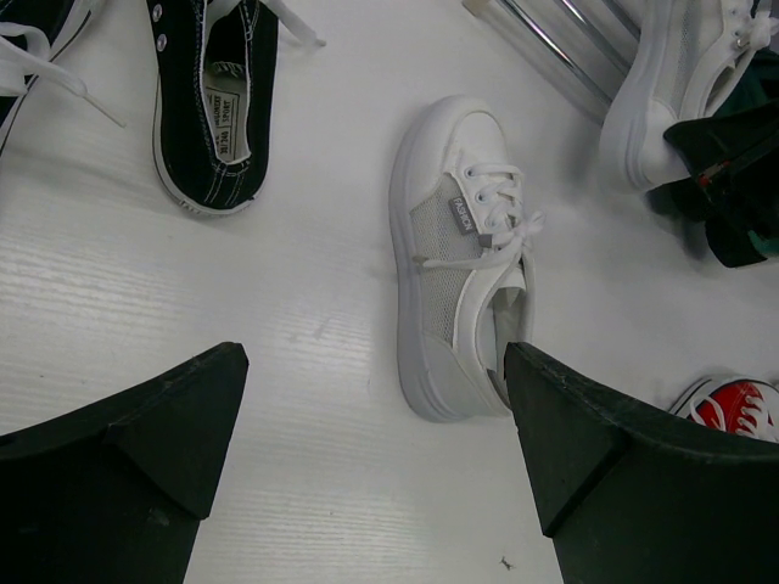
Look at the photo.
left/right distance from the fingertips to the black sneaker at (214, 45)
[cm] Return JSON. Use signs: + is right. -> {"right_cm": -9.3}
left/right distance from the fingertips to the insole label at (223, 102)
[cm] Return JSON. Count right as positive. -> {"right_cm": -8.5}
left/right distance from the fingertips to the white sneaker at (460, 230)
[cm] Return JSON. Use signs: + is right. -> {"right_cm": 5.1}
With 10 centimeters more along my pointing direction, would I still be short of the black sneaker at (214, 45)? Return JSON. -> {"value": true}
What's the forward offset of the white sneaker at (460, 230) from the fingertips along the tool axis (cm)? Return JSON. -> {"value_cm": 15.0}
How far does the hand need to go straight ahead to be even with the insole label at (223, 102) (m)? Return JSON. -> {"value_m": 0.161}
